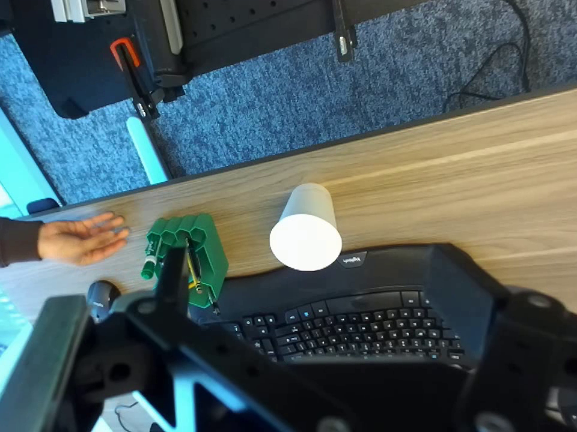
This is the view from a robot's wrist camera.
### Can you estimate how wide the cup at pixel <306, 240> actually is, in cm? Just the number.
8.4

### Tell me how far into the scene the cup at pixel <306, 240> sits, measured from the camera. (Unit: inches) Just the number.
21.9

